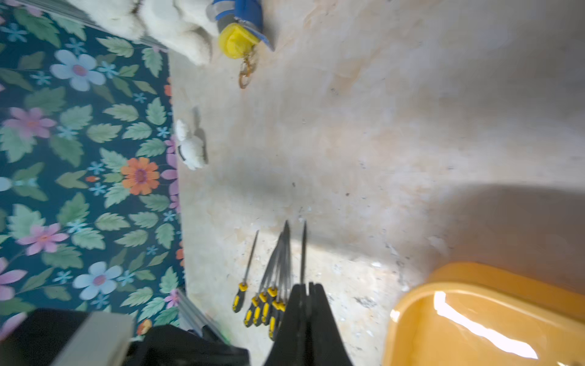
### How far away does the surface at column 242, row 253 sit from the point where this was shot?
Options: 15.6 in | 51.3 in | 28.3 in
15.6 in

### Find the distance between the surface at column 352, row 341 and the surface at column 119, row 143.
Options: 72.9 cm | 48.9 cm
72.9 cm

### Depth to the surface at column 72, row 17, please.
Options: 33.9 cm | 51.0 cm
51.0 cm

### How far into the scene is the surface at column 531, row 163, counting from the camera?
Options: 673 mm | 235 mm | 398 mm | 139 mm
139 mm

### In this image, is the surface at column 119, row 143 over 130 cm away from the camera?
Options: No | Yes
No

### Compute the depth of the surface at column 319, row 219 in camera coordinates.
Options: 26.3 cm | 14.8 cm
26.3 cm

